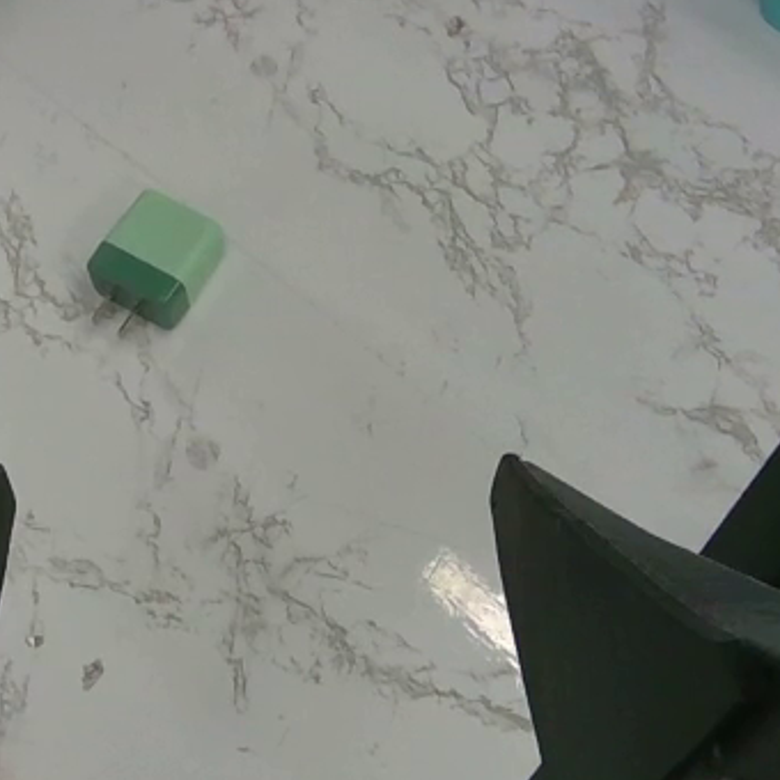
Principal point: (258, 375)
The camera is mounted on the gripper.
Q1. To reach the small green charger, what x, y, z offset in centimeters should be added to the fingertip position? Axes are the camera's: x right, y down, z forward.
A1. (-3.9, -6.5, 21.4)

